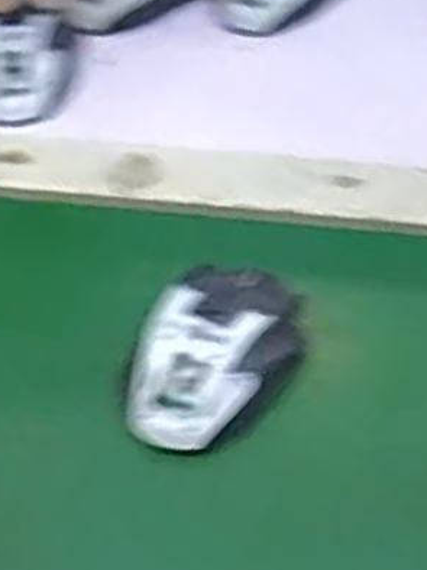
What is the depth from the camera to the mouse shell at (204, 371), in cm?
53.1
